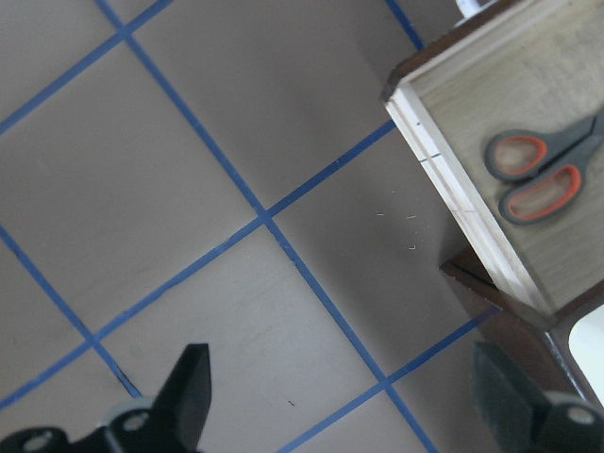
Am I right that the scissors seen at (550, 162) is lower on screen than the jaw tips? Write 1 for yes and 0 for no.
0.
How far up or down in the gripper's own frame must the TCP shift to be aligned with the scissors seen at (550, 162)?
Go 89 mm up.
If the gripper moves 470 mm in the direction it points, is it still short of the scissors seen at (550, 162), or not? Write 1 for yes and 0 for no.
0
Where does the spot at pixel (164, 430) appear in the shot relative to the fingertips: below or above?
In the shot, the spot at pixel (164, 430) is below the fingertips.
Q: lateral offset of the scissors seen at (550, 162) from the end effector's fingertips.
Maybe 185 mm to the right.
